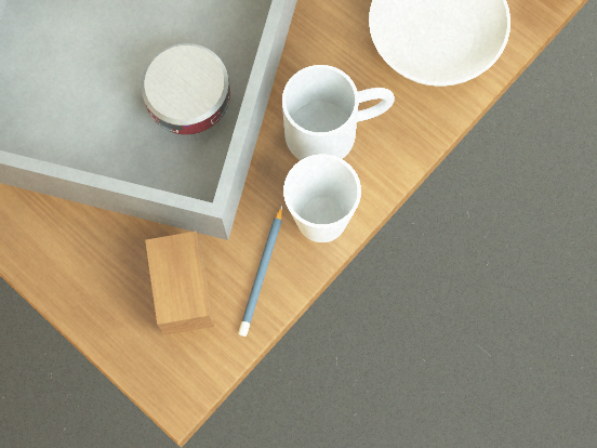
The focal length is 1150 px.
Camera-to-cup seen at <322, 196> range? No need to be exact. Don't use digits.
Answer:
One hundred ten centimetres
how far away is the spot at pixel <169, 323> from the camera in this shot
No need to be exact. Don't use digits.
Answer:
One hundred two centimetres
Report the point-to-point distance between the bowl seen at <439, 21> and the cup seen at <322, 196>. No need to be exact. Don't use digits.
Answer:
Twenty-two centimetres
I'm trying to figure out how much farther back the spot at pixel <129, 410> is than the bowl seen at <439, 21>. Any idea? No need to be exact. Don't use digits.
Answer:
Sixty-nine centimetres
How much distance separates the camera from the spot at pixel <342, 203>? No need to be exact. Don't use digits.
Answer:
One hundred nine centimetres
